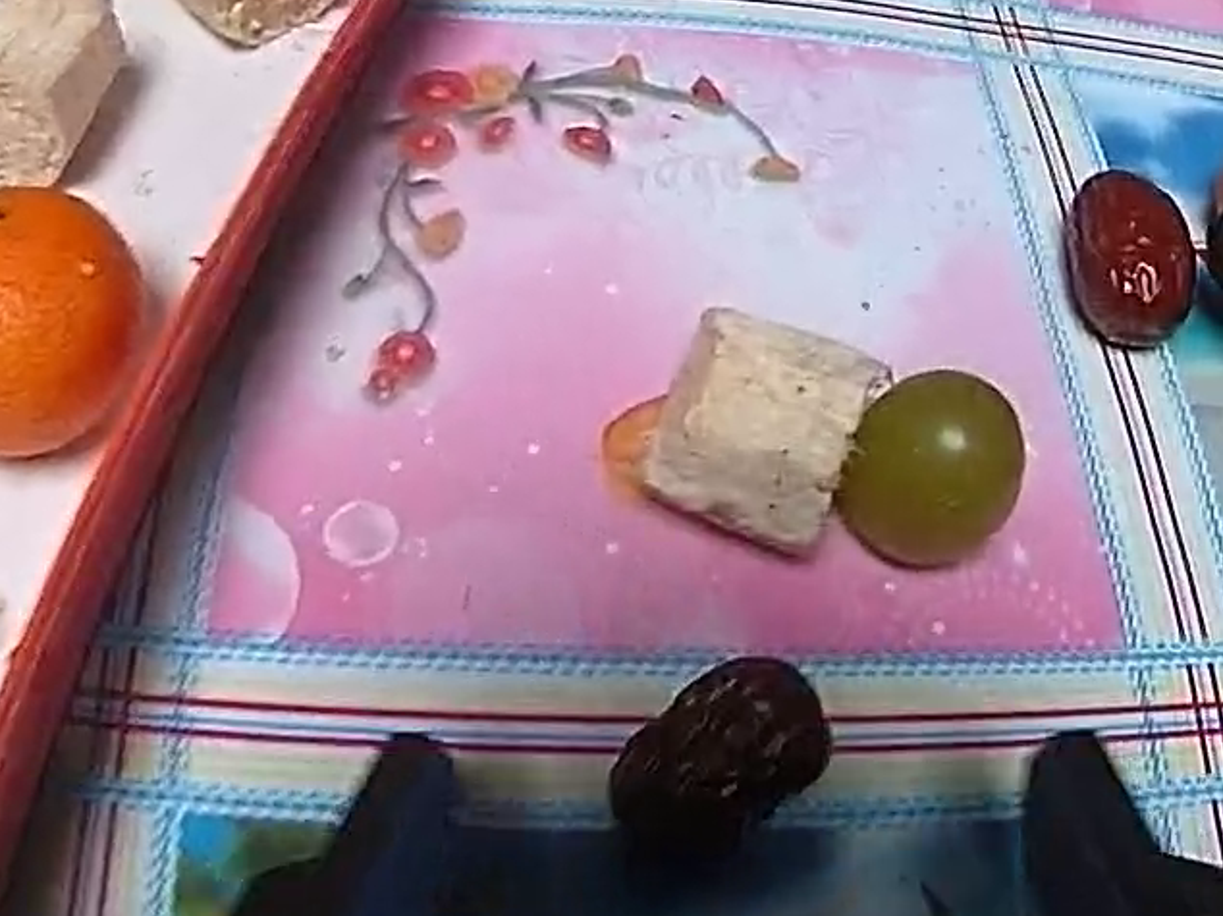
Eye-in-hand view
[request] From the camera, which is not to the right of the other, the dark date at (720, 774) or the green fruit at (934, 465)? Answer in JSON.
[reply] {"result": "the dark date"}
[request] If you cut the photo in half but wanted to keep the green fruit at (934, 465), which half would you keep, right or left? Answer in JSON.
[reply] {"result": "right"}
